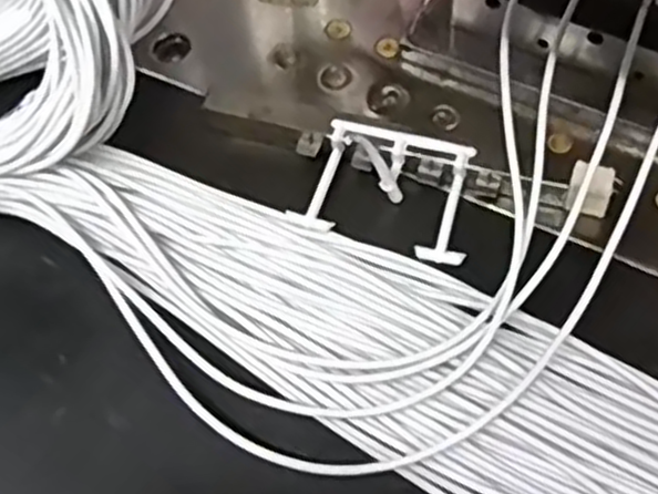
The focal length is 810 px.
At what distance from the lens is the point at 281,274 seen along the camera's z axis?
355mm

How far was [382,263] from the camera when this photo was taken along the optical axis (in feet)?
1.19

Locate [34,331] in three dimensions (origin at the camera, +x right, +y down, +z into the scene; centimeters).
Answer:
(-12.7, 3.6, 37.8)

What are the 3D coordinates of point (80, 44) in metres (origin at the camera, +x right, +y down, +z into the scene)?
(-0.102, -0.085, 0.348)

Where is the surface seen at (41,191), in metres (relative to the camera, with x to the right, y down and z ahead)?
(-0.126, -0.026, 0.378)

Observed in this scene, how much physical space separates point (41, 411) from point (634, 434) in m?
0.24

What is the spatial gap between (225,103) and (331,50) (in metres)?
0.07

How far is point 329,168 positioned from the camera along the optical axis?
38.8cm

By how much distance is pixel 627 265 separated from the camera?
35.4cm

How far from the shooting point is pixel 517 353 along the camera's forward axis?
1.079 ft

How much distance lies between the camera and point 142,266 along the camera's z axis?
36.3 cm

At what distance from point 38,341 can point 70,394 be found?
0.101 ft

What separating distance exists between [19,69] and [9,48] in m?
0.01

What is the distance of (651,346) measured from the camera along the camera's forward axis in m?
0.34

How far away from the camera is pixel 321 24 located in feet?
1.46

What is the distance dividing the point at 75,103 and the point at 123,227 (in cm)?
5.7

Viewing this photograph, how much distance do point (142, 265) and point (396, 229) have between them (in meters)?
0.12

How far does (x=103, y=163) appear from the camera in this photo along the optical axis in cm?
39.1
